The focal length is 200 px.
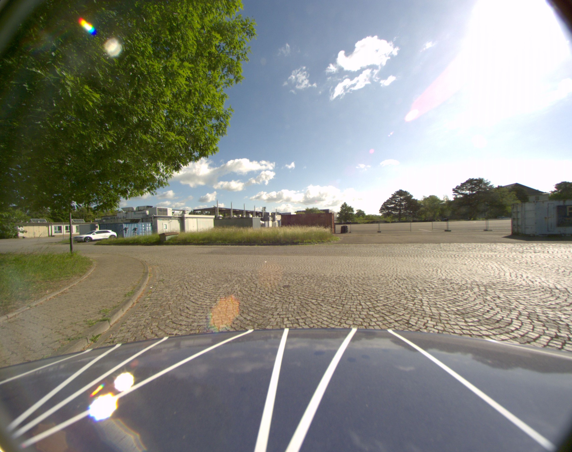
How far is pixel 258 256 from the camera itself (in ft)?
35.0

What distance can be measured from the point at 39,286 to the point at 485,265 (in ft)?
43.4

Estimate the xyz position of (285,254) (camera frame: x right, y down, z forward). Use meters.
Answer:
(-0.11, 1.42, 10.79)

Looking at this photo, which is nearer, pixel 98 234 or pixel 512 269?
pixel 512 269

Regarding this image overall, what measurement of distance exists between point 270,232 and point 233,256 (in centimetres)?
753

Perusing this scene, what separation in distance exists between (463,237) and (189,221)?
4574 cm

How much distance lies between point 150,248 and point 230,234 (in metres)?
6.55

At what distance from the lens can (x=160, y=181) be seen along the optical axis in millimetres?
7438

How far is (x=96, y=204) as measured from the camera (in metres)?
6.10

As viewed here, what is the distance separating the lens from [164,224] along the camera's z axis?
39.3m

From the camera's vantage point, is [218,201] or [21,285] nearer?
[21,285]

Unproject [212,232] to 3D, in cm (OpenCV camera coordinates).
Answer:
(-727, 41, 1967)

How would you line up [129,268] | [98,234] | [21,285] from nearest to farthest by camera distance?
[21,285] < [129,268] < [98,234]

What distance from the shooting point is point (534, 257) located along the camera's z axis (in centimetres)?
781

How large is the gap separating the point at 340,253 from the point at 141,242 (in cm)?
2146

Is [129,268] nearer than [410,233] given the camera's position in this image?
Yes

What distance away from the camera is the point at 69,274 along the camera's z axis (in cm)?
673

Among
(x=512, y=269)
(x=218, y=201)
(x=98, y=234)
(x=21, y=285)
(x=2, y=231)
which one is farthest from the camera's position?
(x=218, y=201)

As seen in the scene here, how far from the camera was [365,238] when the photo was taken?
1820 centimetres

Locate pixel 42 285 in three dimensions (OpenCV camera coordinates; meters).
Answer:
(-6.63, 1.55, 5.45)

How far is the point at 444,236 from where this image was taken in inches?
676

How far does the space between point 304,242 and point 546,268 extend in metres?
11.7

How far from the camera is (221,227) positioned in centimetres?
2373
